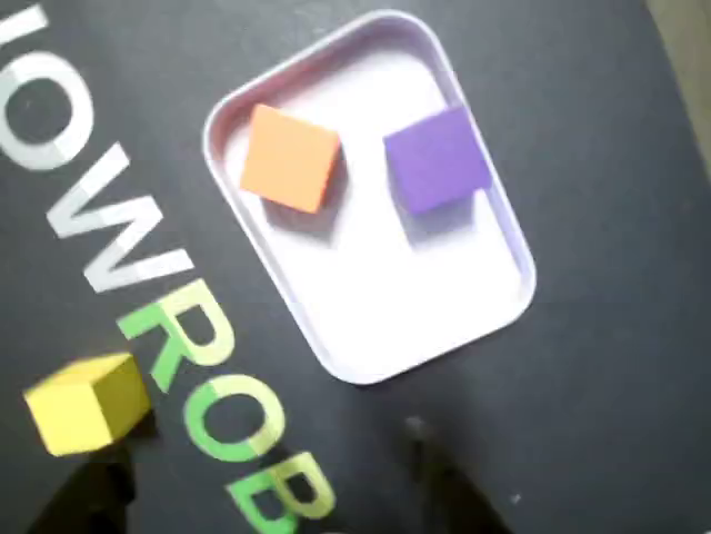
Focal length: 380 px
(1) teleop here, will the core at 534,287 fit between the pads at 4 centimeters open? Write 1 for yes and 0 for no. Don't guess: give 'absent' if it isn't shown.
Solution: absent
(2) Let me know whether the orange block at 290,159 exceeds 3.4 centimeters in width. Write 1 for yes and 0 for no. Don't guess: give 'absent' if it isn't shown.
Solution: 0
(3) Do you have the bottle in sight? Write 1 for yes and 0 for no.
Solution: 0
(4) Where in the image do you see the tray, and how far from the camera (in centimeters)? Don't guess: give 'absent' if it isn't shown.
Solution: 400,294, 14.0 centimeters
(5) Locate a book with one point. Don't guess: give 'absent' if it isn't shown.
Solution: absent
(6) Give a pixel on the purple block, and its distance along the optical axis in centimeters. Don't guess: give 'absent' if it isn't shown.
Solution: 439,159, 10.4 centimeters
